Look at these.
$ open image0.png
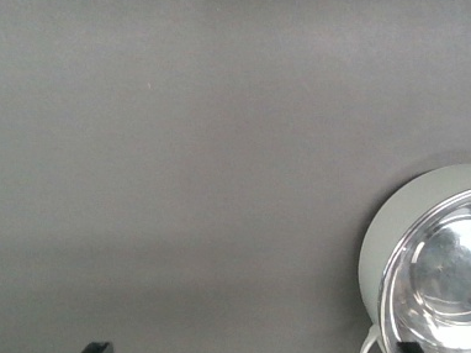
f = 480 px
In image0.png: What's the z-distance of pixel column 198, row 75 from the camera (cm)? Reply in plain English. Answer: The camera's distance to pixel column 198, row 75 comes out to 56.6 cm.
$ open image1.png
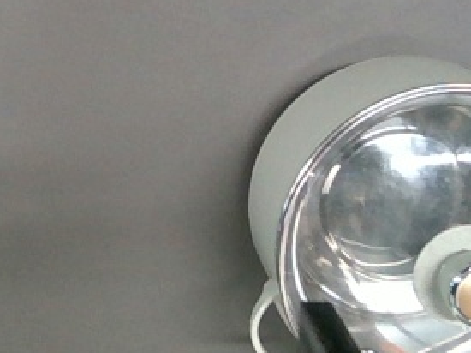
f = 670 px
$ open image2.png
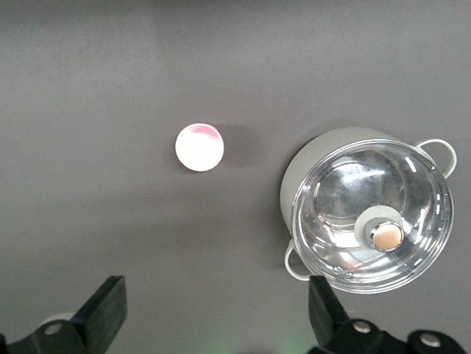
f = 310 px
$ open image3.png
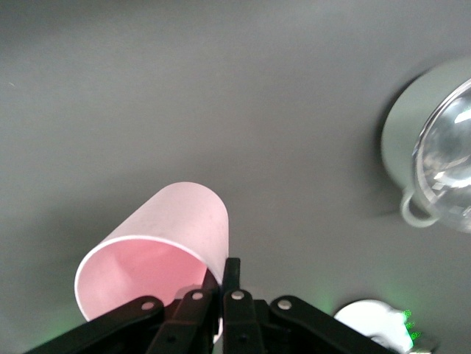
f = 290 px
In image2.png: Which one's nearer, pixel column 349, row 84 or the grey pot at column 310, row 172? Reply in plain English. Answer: Looking at pixel column 349, row 84 and the grey pot at column 310, row 172, what sits nearer the lens is the grey pot at column 310, row 172.
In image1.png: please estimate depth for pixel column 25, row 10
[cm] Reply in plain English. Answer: Judging by eye, pixel column 25, row 10 is 53.3 cm from the camera.
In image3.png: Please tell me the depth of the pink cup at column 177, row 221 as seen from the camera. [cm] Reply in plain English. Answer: The estimated depth of the pink cup at column 177, row 221 from the camera is 14.3 cm.
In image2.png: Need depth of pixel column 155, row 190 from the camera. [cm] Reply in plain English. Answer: From the lens, pixel column 155, row 190 is about 60.4 cm away.
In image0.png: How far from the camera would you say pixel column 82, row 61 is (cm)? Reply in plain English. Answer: The camera is separated from pixel column 82, row 61 by 57.6 cm.
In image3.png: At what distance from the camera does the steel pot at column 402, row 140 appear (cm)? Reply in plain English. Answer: The camera is separated from the steel pot at column 402, row 140 by 44.7 cm.
